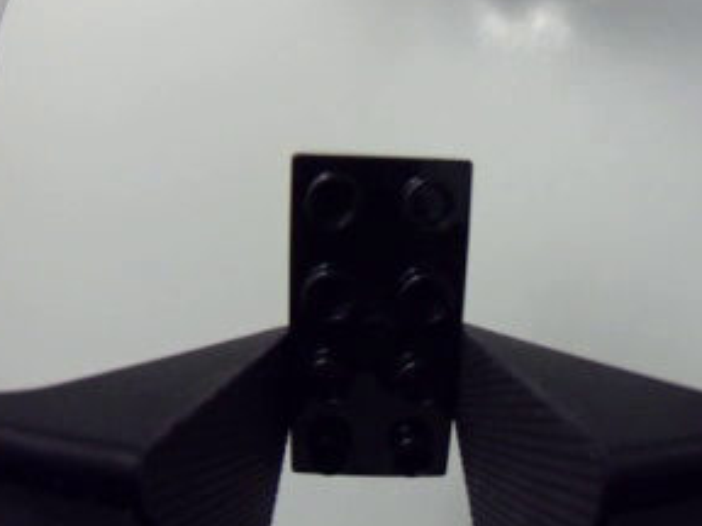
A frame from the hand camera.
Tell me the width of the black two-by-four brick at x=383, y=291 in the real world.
3.1 cm
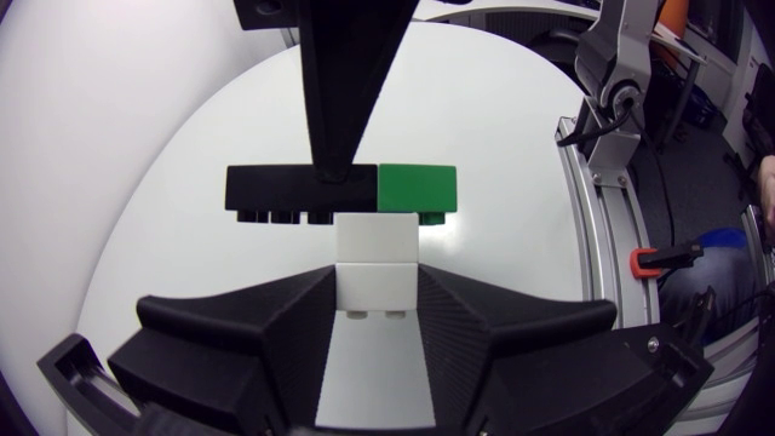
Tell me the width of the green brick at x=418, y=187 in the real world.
1.9 cm
